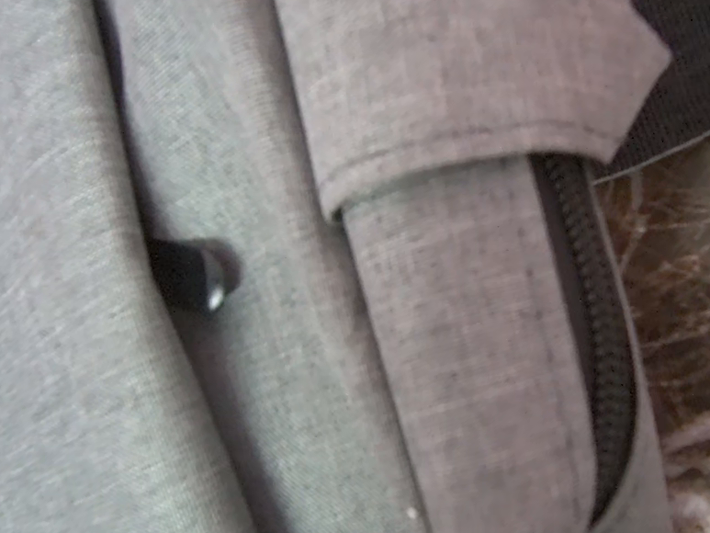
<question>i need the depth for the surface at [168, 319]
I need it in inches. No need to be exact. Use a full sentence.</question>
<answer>The camera is separated from the surface at [168, 319] by 4 in.</answer>
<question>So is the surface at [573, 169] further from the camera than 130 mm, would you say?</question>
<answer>No</answer>
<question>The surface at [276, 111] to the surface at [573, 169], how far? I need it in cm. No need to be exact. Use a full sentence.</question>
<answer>The direct distance between the surface at [276, 111] and the surface at [573, 169] works out to 4 cm.</answer>
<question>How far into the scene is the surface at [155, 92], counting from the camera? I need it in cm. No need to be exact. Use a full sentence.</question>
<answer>The surface at [155, 92] lies at roughly 10 cm from the camera.</answer>
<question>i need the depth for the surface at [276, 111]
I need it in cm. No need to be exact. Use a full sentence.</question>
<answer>Looking through the camera, the surface at [276, 111] is about 9 cm away.</answer>
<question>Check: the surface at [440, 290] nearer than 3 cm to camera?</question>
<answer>No</answer>
